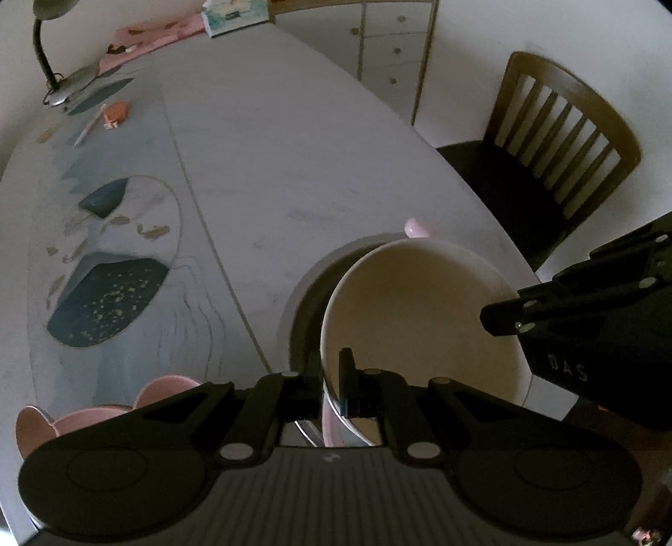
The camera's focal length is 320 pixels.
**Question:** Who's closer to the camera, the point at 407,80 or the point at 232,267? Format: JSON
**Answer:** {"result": "point at 232,267"}

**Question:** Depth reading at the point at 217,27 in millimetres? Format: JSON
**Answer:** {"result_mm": 584}

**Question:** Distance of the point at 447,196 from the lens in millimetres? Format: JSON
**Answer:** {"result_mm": 361}

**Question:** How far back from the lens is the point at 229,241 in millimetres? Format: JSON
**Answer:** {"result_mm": 326}

